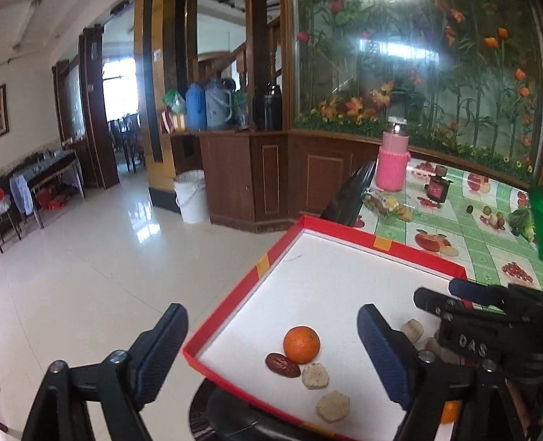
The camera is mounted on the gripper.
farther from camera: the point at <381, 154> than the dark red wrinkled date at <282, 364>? yes
